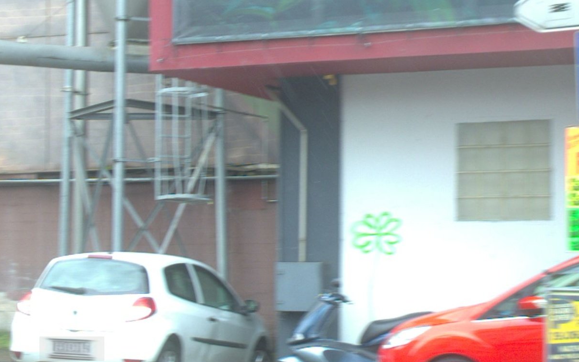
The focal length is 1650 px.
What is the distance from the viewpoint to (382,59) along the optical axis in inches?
620

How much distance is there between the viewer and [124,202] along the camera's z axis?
86.5ft

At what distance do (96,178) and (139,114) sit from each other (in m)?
2.90

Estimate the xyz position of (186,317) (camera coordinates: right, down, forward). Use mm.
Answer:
(-1050, 1379, 16766)

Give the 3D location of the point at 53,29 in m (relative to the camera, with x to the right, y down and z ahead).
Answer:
(-3.94, -2.51, 27.40)

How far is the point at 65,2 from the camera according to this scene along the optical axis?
2726cm

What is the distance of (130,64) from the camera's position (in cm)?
2268

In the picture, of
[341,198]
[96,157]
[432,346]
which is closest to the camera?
[432,346]

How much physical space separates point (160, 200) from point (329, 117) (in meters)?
9.49

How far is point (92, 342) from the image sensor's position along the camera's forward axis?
1638 cm

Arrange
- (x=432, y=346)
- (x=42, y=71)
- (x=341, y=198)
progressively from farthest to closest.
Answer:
1. (x=42, y=71)
2. (x=341, y=198)
3. (x=432, y=346)

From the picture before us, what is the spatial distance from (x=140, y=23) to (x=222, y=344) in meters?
6.91

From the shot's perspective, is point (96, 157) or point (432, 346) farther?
point (96, 157)

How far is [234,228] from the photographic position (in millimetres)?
24506

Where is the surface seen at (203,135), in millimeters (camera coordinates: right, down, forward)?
(-1368, -707, 26065)

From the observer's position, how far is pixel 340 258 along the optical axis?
1689cm

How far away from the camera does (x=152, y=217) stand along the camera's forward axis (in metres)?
24.8

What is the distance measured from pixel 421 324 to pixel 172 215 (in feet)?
39.0

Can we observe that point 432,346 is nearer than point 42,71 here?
Yes

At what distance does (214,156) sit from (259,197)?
1435 millimetres

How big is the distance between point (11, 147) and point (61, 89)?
1353 mm

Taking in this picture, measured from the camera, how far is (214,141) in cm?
2462

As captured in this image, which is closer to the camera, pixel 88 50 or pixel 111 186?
pixel 88 50
